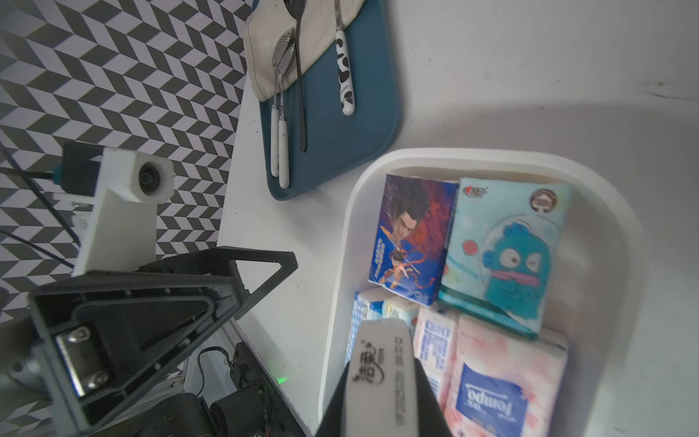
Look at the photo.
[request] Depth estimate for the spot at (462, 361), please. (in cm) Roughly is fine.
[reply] about 14 cm
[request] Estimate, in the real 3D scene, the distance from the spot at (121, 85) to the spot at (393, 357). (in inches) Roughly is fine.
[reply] about 21 in
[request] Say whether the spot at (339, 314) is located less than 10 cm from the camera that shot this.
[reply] nope
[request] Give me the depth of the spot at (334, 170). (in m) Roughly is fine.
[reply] about 0.28 m
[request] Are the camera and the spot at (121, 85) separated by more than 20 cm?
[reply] yep
